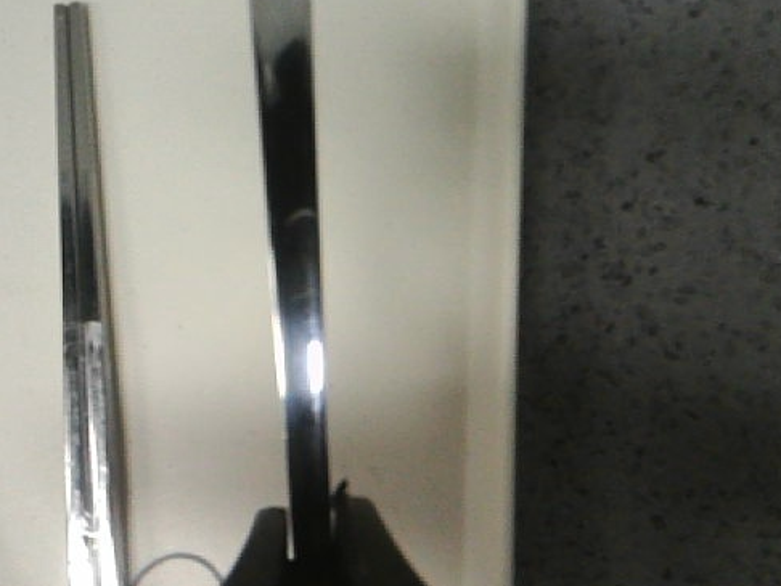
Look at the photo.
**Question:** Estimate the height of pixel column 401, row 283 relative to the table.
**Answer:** 0.0 cm

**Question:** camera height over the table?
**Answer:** 18.3 cm

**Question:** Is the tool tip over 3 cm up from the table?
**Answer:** yes

